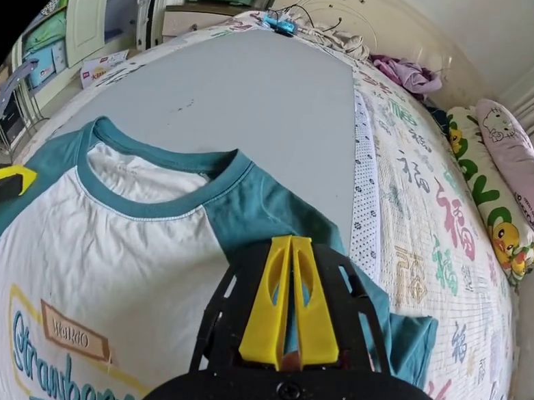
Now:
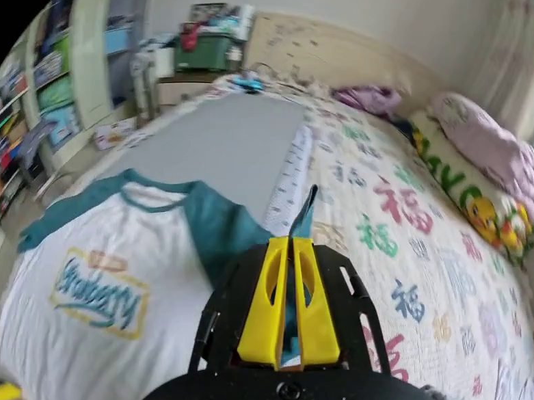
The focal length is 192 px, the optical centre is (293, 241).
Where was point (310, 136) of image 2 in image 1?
[365, 106]
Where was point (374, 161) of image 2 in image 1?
[427, 155]
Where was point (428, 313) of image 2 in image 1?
[465, 355]
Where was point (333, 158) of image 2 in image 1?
[396, 145]
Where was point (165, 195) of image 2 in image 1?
[164, 177]
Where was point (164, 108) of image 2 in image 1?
[167, 38]
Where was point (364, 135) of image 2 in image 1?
[411, 118]
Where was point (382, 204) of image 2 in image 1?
[444, 222]
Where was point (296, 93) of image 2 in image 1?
[334, 47]
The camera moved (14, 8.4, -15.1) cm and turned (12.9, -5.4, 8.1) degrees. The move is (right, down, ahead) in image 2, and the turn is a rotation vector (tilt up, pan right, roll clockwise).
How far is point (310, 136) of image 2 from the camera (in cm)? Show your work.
Match in image 1: (365, 106)
Lens distortion: too large to triangulate
Depth by eye: about 67.0 cm
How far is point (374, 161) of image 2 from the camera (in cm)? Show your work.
Match in image 1: (427, 155)
Lens distortion: too large to triangulate
Depth by eye: about 67.4 cm
